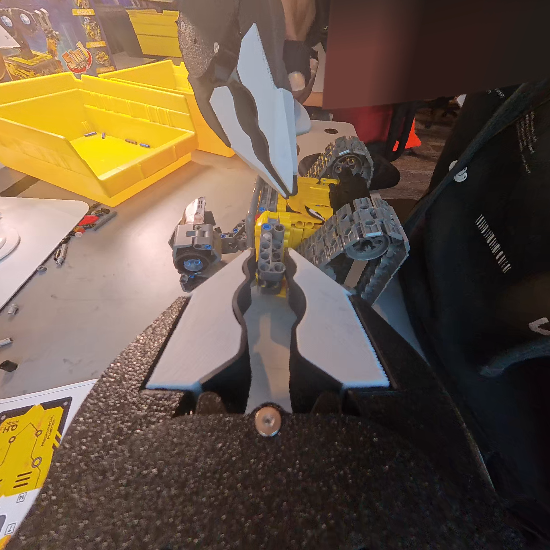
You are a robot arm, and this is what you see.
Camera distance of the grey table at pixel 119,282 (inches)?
10.3
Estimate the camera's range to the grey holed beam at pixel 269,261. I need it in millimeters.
130
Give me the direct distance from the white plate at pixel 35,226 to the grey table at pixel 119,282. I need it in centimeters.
16.9
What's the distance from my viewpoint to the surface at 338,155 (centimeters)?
22.0
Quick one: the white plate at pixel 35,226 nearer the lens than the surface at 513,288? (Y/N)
N.
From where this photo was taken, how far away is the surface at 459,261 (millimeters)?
192
